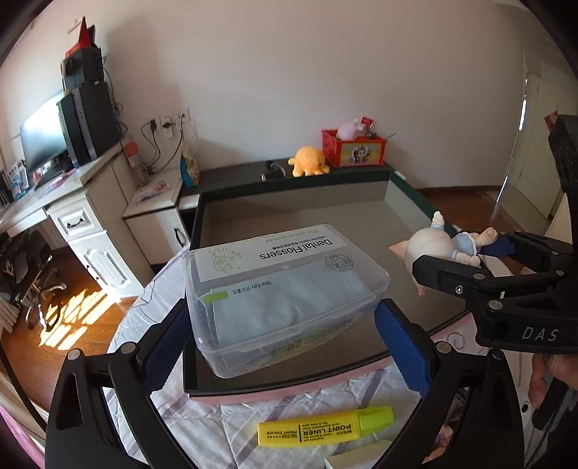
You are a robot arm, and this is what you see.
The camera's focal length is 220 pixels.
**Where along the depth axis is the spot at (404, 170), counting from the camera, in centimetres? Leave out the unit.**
148

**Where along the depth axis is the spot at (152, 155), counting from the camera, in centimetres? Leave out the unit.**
102

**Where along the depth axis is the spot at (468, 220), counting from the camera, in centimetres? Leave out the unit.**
141

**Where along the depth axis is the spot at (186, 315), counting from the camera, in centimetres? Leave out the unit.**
9

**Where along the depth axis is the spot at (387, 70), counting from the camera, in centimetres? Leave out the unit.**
96

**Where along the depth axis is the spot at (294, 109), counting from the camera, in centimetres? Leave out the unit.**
107

